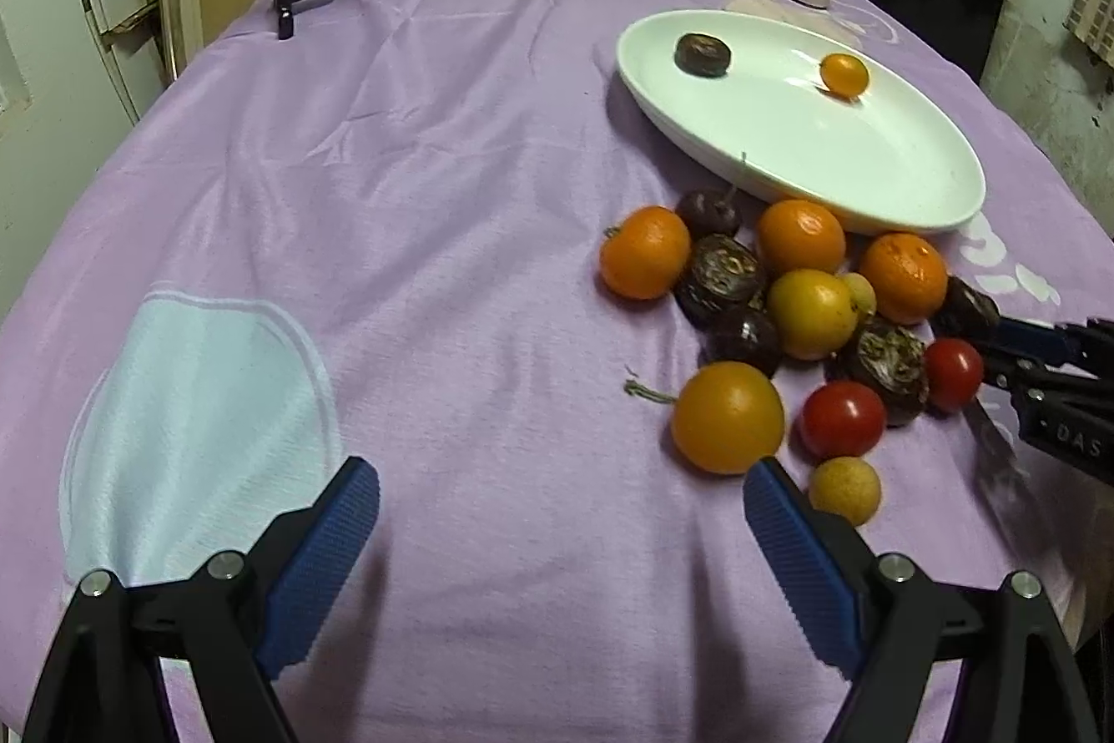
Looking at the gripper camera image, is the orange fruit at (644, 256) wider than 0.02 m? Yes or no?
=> Yes
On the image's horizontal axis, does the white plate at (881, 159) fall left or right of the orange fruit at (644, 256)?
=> Right
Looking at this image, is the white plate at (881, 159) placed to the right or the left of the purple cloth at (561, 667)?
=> Right
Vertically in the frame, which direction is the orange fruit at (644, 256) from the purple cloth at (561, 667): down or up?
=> Up
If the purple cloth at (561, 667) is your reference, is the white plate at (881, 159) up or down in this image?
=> Up
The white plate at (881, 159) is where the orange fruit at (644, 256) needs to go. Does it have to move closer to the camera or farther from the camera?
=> Farther
